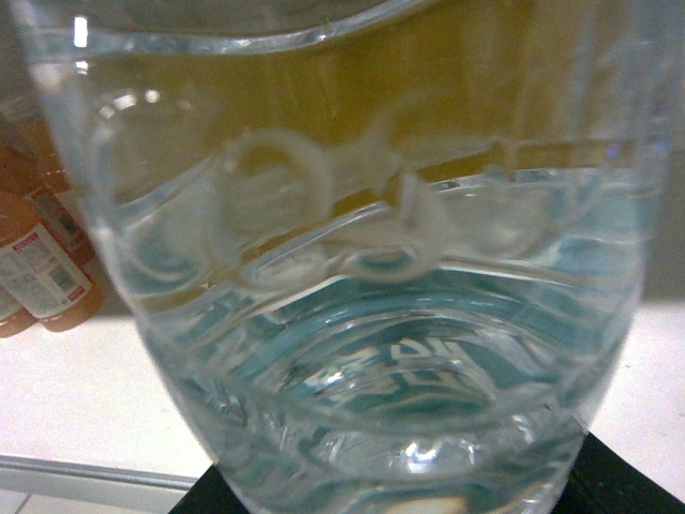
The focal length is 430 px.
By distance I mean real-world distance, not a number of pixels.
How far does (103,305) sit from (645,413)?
1.562 ft

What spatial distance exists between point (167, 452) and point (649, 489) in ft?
0.990

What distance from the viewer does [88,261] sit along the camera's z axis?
0.458m

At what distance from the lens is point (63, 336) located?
42.8 cm

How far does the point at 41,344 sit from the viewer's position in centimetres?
42.8

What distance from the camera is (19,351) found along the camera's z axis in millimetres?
428

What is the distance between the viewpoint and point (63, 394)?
369 millimetres

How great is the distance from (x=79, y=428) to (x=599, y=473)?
37.7 cm

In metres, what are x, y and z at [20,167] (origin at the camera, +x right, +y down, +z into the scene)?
(-0.321, -0.096, 0.416)

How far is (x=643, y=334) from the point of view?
263 millimetres

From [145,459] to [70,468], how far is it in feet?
0.211

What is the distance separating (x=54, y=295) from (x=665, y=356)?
503 millimetres

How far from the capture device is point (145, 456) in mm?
296

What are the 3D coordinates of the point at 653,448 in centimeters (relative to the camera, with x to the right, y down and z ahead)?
(15.5, 9.3, 21.8)

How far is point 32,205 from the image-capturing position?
16.02 inches

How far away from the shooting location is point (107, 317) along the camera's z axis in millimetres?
434

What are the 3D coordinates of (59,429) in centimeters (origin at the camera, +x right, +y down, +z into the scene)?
(-23.1, 13.1, 33.8)
